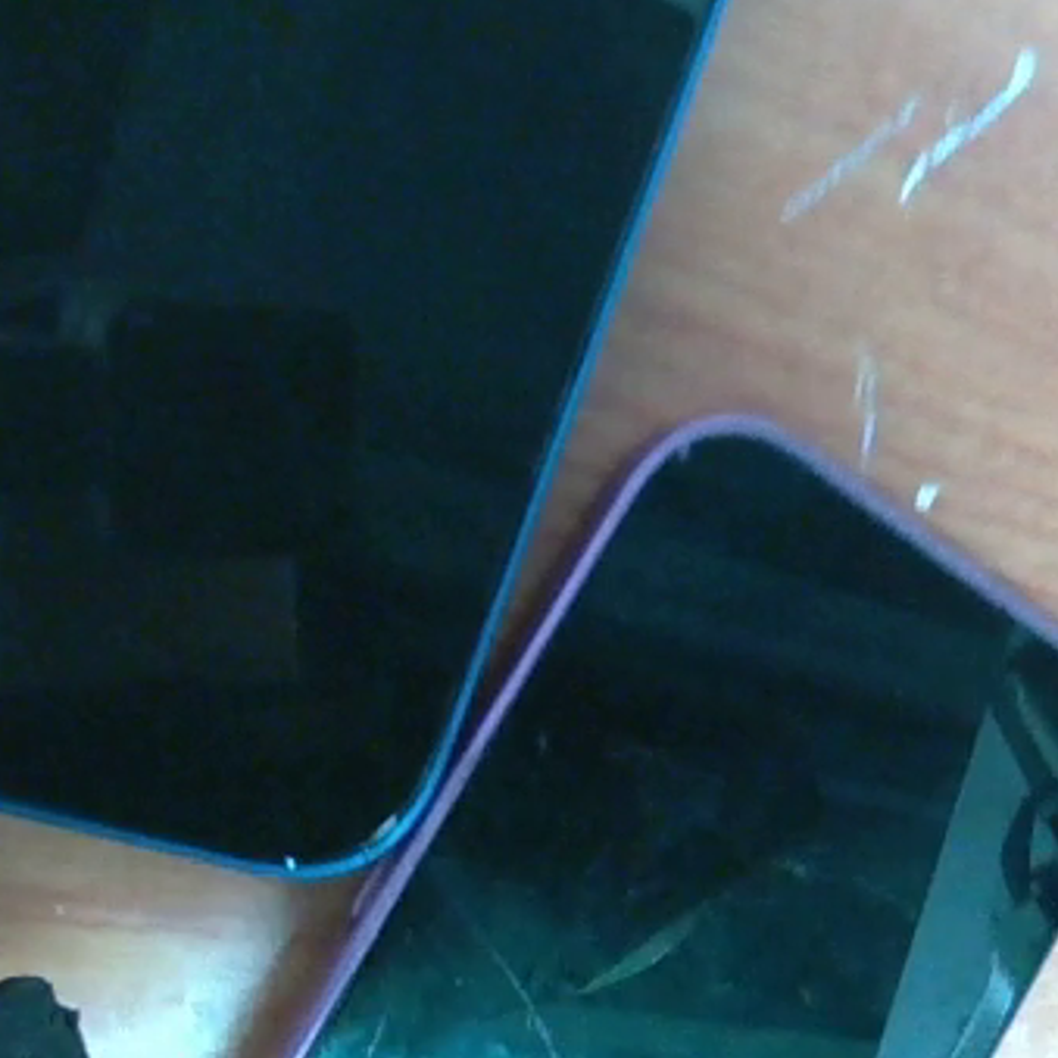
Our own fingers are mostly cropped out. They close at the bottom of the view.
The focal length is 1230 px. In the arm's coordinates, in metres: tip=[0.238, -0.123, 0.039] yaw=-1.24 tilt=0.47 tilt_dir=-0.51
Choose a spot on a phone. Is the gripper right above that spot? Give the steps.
Phone: pixel (725, 912)
Going straight down, the gripper lands at: (571, 941)
Offset right in the image ≈ 0.016 m
Offset up in the image ≈ 0.001 m
Image right, in the arm's axes = (cos(yaw), sin(yaw)) = (cos(-1.24), sin(-1.24)) = (0.325, -0.946)
Image up, in the arm's axes = (-sin(yaw), cos(yaw)) = (0.946, 0.325)
Move = offset right × image right + offset up × image up = 0.016 × (0.325, -0.946) + 0.001 × (0.946, 0.325) = (0.006, -0.015) m
Goal = tip + move = (0.238, -0.123) + (0.006, -0.015) = (0.244, -0.138) m
Length of the move = √(0.006² + (-0.015)²) = 0.016 m
Lined up (within 0.02 m)? 0.016 < 0.02, so yes
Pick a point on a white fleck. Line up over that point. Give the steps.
White fleck: pixel (987, 117)
Going straight down, the gripper lands at: (571, 941)
Offset right in the image ≈ 0.048 m
Offset up in the image ≈ 0.081 m
Image right, in the arm's axes = (cos(yaw), sin(yaw)) = (cos(-1.24), sin(-1.24)) = (0.325, -0.946)
Image up, in the arm's axes = (-sin(yaw), cos(yaw)) = (0.946, 0.325)
Move = offset right × image right + offset up × image up = 0.048 × (0.325, -0.946) + 0.081 × (0.946, 0.325) = (0.092, -0.019) m
Goal = tip + move = (0.238, -0.123) + (0.092, -0.019) = (0.330, -0.142) m
Length of the move = √(0.092² + (-0.019)²) = 0.094 m
Lined up before the move (within 0.02 m)? 0.094 ≥ 0.02, so no
